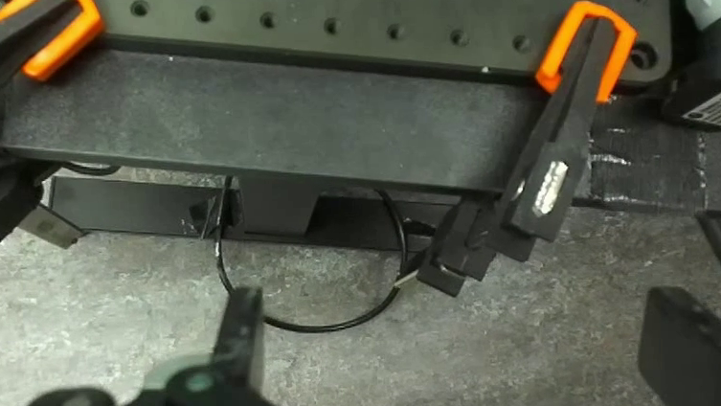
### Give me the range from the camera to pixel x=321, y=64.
28.0 centimetres

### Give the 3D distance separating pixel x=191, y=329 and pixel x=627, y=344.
63.3 centimetres

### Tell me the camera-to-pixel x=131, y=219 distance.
96.0 centimetres

